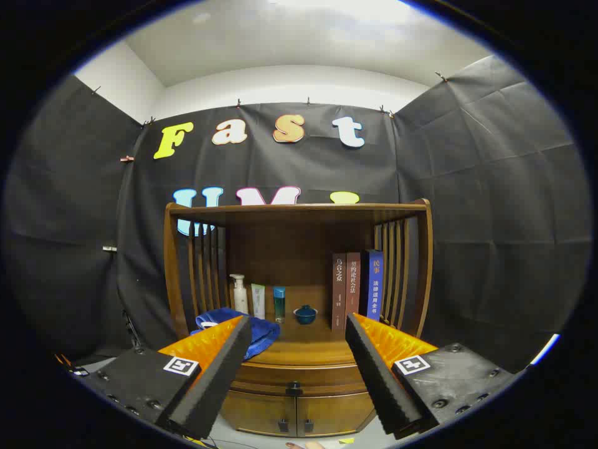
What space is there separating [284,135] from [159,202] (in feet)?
2.997

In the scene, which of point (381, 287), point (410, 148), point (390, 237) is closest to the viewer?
point (381, 287)

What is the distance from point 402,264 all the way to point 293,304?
0.417m

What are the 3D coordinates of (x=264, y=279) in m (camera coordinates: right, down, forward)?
(-0.123, 0.224, 0.694)

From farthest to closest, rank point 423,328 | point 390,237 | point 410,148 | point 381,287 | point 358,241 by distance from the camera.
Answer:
point 410,148 > point 423,328 > point 358,241 > point 390,237 > point 381,287

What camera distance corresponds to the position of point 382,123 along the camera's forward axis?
1268mm

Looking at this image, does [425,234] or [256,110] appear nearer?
[425,234]

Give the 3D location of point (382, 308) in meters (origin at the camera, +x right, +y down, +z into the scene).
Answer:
(0.253, 0.289, 0.533)

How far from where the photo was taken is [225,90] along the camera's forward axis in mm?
1276

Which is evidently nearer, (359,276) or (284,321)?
(359,276)

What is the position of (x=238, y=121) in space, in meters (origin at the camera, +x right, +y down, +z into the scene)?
(-0.406, -0.807, 1.177)

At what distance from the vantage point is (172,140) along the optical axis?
109.7cm

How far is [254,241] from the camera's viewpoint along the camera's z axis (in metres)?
0.711

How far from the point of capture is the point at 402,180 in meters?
1.156

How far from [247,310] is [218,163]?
0.958m

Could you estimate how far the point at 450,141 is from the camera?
2.604 ft

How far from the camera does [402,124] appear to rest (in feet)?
3.938

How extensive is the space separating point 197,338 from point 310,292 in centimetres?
62.7

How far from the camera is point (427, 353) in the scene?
0.061 metres

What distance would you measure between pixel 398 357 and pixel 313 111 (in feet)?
5.085

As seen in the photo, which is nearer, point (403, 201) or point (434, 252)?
point (434, 252)

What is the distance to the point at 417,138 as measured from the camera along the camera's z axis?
105.5 centimetres

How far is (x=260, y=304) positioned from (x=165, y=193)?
96.9 cm
